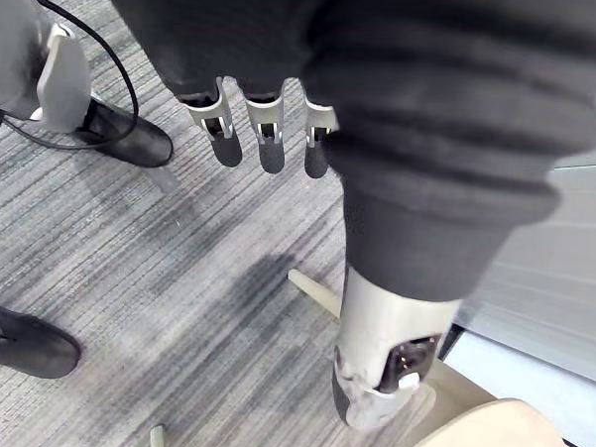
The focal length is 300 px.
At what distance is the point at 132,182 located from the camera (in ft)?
1.69

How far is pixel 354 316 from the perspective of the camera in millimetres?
76

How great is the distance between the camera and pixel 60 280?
487 mm

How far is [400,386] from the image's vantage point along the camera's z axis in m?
0.10

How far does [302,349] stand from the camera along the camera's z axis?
0.62 meters

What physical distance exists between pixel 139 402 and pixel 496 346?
745mm

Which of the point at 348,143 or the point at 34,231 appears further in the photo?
the point at 34,231

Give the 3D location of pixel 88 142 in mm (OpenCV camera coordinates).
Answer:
(-323, -126, 475)

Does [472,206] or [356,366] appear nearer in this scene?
[472,206]

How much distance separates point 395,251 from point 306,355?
24.90 inches

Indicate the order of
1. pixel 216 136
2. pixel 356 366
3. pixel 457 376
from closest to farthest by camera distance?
pixel 356 366, pixel 216 136, pixel 457 376

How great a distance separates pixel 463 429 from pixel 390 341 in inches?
8.07

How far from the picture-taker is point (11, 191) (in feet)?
1.52

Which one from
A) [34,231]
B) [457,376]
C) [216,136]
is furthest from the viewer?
[34,231]

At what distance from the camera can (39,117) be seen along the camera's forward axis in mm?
244

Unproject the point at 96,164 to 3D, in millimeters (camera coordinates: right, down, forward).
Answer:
(-327, -96, 499)

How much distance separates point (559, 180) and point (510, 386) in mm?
532

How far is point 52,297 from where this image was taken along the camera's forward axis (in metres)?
0.48

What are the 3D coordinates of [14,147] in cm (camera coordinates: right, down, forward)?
(-42.7, -11.5, 46.3)

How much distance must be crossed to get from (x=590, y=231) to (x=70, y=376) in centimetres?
73.3

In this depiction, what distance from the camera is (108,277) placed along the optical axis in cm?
50.9

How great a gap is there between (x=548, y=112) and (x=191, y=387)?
64.6 centimetres

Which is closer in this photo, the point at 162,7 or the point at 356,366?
the point at 162,7
